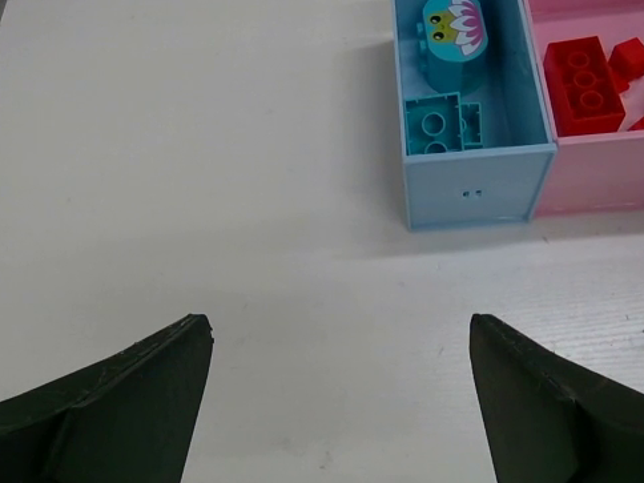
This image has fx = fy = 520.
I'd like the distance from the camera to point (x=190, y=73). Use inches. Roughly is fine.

About 16 in from the camera.

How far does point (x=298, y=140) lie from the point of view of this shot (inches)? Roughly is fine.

15 in or so.

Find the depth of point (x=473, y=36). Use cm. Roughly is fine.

The depth is 33 cm.

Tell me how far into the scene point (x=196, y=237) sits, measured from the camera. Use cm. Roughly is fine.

35 cm, roughly.

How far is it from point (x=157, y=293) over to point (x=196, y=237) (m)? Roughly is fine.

About 0.04 m, straight-line.

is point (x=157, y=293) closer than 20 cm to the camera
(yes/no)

no

